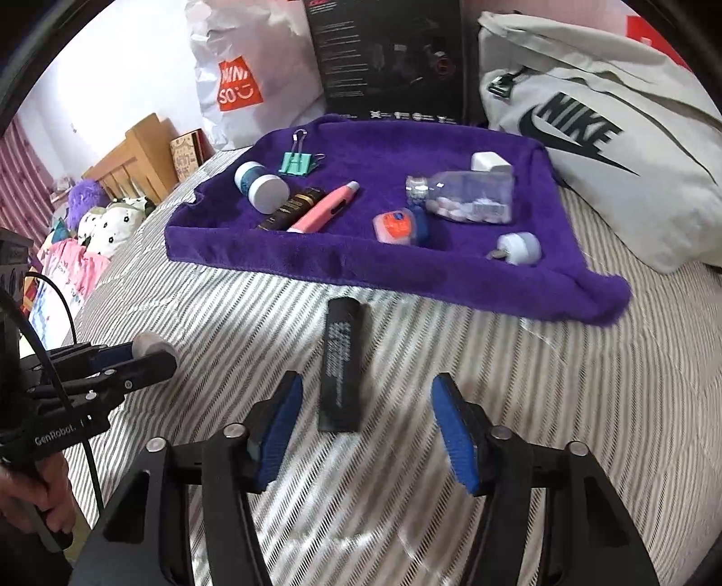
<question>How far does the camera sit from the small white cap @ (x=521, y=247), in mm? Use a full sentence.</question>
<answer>Along the camera's viewing axis, the small white cap @ (x=521, y=247) is 151 millimetres out.</answer>
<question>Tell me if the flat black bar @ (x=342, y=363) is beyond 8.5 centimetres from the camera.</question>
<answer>Yes.</answer>
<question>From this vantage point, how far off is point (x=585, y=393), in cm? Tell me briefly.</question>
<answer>From the lens, point (x=585, y=393) is about 11.8 centimetres away.</answer>
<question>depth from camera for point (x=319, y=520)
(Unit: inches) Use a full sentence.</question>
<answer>Relative to the camera, point (x=319, y=520) sits at a depth of 4.1 inches.</answer>
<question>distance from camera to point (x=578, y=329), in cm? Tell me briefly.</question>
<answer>The range from the camera to point (x=578, y=329) is 13.9 centimetres.</answer>
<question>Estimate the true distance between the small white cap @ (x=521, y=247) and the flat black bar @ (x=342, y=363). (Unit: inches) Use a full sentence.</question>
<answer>The distance of the small white cap @ (x=521, y=247) from the flat black bar @ (x=342, y=363) is about 5.0 inches.</answer>
